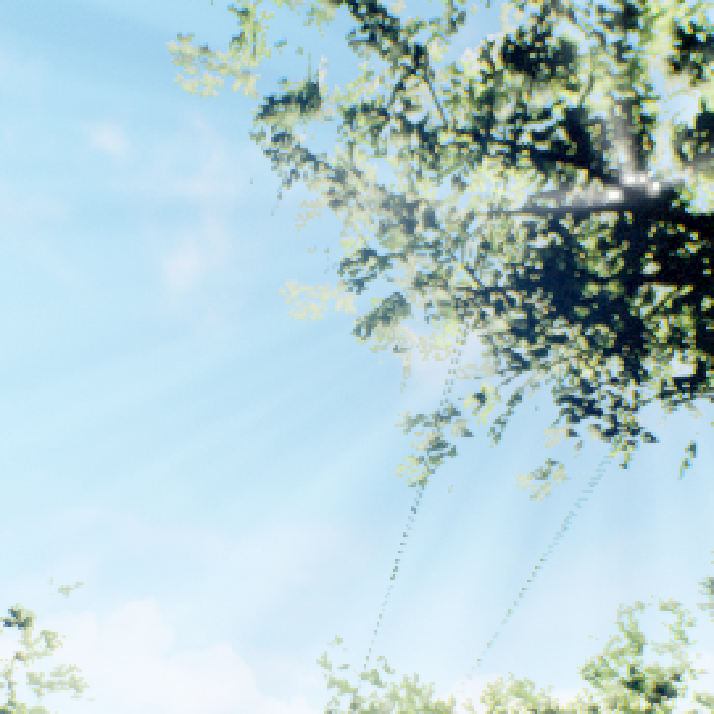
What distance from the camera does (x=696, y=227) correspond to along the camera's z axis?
1158 cm

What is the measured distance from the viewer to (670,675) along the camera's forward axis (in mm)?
34075

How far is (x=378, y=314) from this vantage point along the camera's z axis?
17192mm

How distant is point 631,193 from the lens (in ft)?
37.7
